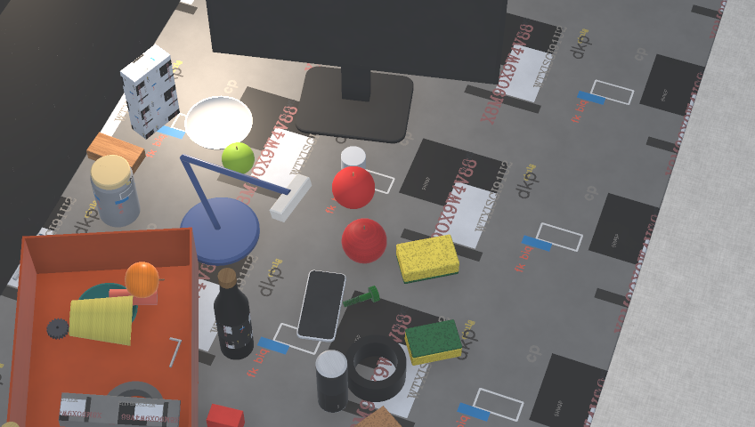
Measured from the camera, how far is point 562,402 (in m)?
2.565

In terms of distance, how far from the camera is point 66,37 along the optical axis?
3083mm

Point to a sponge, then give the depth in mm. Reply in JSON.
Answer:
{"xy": [433, 342], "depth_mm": 2592}

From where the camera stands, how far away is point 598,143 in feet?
9.485

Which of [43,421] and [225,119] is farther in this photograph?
[225,119]

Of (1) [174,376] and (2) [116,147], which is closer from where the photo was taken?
(1) [174,376]

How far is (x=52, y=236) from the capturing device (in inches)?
102.96

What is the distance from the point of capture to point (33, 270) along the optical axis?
2677 millimetres

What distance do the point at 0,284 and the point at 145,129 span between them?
53.8cm

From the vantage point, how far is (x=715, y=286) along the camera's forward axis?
12.454ft

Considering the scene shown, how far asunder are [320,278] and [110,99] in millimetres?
951

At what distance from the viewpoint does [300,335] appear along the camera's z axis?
8.628ft

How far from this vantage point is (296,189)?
2516mm

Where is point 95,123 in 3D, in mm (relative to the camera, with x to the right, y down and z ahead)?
(-642, -206, 3361)

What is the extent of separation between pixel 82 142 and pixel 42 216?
201mm

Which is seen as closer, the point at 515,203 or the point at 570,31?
the point at 515,203

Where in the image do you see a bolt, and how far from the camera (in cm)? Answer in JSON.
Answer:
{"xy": [364, 297], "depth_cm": 266.3}

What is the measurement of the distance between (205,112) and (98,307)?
542 mm

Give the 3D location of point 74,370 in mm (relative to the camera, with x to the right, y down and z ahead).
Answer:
(-533, 276, 2593)
